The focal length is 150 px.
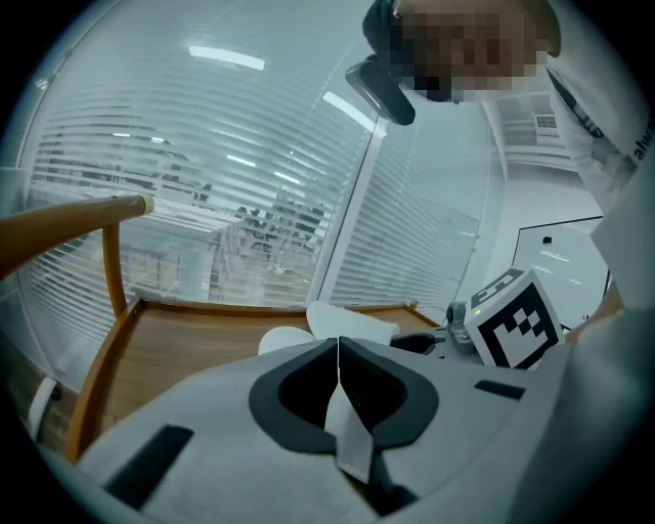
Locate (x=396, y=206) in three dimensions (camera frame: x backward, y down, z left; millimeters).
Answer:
(-459, -179, -205)

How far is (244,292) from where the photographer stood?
0.317m

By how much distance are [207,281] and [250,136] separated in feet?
1.018

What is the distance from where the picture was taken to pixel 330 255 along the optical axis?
0.380 m

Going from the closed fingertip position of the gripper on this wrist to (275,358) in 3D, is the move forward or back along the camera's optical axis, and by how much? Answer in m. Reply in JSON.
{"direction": "back", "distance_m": 0.039}

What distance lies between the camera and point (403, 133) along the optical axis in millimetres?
392

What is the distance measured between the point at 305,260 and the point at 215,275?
20.4cm

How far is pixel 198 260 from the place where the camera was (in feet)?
0.836

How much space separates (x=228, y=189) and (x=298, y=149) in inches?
6.55

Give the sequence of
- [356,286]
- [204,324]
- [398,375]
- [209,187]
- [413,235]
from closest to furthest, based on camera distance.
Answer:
[398,375] < [204,324] < [209,187] < [356,286] < [413,235]

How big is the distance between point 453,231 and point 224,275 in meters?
0.978

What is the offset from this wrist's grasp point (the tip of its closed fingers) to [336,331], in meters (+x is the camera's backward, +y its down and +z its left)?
(-0.103, 0.047, 0.003)

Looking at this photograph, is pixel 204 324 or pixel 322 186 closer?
pixel 204 324

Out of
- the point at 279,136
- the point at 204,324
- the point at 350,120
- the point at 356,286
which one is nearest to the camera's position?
the point at 204,324

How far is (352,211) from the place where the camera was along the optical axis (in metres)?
0.366

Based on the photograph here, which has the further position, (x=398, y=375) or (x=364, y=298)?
(x=364, y=298)

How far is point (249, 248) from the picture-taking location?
0.986 ft

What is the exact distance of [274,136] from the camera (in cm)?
25.5

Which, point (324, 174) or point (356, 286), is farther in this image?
point (356, 286)

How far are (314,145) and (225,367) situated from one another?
0.395 m

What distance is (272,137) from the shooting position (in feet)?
0.834

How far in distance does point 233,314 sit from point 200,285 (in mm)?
161

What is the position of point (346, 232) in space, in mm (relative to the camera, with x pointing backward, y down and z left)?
(-373, -71, -34)

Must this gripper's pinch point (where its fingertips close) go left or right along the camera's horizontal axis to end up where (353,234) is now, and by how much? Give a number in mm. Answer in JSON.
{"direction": "right", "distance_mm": 49}

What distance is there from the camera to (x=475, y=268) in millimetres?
1038

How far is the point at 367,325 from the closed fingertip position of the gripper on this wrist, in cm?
11.7

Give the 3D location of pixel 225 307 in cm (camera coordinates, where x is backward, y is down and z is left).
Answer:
(-18.9, 6.5, 15.1)
